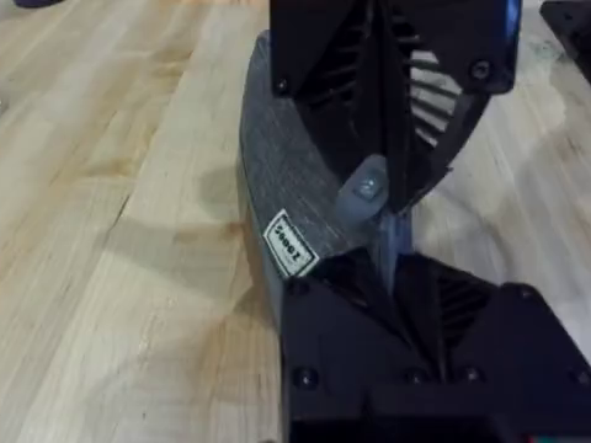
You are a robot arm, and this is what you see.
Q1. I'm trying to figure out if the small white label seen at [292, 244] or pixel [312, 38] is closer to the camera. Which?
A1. pixel [312, 38]

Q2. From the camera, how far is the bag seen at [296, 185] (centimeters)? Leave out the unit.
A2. 21.7

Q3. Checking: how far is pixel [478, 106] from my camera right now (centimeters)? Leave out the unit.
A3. 14.9

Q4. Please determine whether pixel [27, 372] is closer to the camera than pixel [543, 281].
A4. yes

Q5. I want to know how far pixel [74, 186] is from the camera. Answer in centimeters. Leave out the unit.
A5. 33.3

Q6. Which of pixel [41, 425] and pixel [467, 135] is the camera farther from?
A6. pixel [41, 425]

